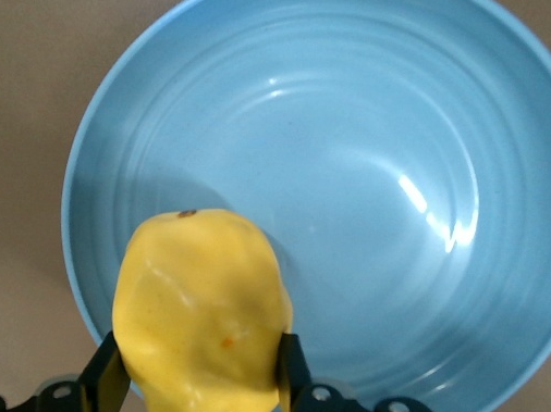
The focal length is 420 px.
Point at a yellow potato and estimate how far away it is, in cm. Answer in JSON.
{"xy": [203, 329], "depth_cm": 13.6}
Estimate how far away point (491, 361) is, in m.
0.171
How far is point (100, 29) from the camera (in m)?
0.172
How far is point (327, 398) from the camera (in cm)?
11.1
